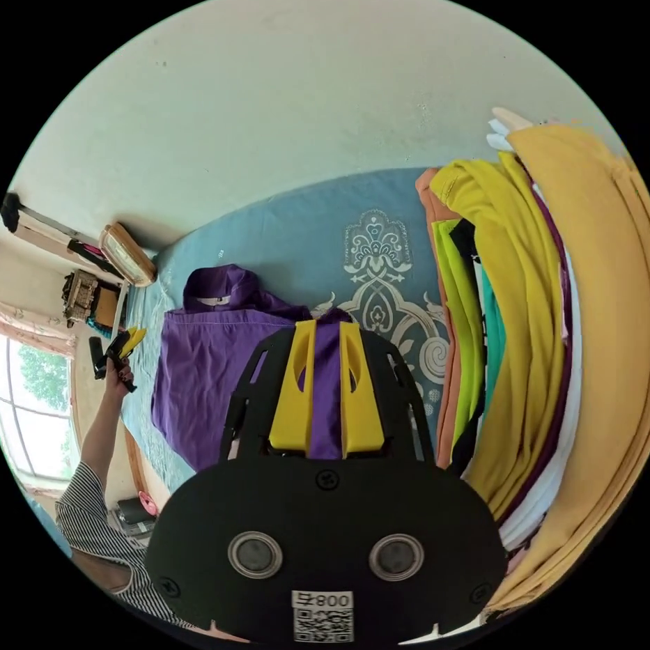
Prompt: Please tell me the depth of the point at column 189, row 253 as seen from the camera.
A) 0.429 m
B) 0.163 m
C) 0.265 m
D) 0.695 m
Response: A

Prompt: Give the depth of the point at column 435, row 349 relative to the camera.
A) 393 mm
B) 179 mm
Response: B

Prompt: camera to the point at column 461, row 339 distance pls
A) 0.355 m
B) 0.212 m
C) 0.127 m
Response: C

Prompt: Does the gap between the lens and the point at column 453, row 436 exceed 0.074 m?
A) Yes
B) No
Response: A

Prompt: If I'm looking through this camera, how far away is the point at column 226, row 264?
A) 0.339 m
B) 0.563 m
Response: A

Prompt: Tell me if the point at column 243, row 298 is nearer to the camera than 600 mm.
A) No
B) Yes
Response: B

